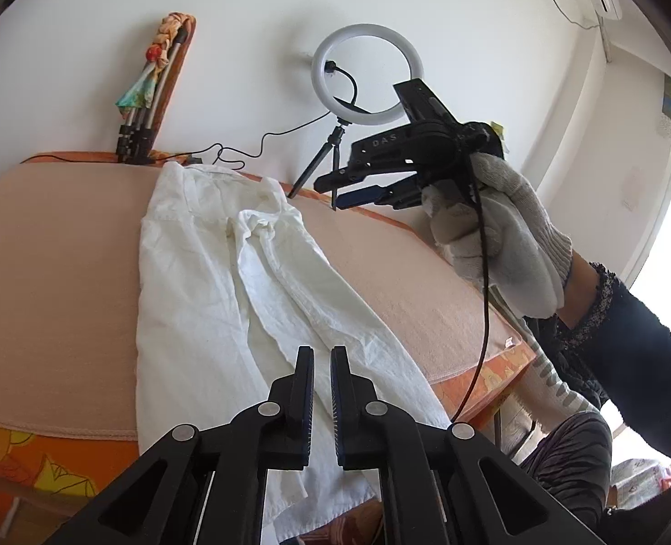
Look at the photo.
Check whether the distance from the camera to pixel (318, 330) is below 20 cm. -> no
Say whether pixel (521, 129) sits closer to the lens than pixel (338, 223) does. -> no
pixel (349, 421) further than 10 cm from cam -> no
